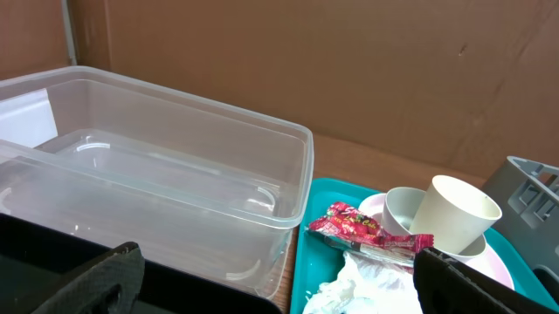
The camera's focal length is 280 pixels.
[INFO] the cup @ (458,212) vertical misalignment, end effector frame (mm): down 110
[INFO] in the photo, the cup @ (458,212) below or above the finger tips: above
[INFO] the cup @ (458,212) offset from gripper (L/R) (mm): right 188
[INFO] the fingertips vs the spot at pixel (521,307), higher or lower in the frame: higher
